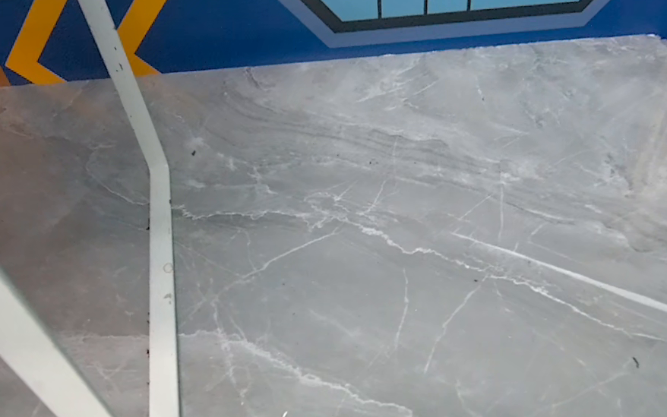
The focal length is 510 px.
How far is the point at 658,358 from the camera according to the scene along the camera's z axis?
0.662 ft

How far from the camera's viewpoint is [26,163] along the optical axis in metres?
0.360

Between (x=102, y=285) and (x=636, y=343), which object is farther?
(x=102, y=285)

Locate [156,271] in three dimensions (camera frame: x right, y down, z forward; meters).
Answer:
(-0.091, 0.032, 0.269)

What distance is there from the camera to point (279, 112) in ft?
1.235

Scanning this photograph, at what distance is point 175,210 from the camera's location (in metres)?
0.307

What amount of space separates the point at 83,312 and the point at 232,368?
8.7 centimetres

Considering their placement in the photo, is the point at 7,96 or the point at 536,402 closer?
the point at 536,402

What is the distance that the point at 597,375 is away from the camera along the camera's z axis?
199 millimetres

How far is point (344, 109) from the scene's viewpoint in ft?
1.215

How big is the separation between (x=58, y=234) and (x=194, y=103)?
138 millimetres

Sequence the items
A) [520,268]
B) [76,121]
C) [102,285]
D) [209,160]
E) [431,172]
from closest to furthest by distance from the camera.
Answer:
[520,268] < [102,285] < [431,172] < [209,160] < [76,121]

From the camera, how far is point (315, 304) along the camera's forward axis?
0.243 meters

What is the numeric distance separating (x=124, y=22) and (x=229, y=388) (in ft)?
1.102

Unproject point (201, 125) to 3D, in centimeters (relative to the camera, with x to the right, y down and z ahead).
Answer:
(-9.1, -5.2, 37.3)

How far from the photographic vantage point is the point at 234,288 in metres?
0.257

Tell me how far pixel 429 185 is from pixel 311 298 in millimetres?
100

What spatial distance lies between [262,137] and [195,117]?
6.1 centimetres

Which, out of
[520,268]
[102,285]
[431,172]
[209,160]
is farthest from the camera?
[209,160]

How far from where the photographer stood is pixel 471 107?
0.357m

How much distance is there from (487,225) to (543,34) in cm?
24.5

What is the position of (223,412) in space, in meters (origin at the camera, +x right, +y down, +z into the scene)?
(-0.045, 0.079, 0.207)

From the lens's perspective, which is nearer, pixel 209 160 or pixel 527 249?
pixel 527 249
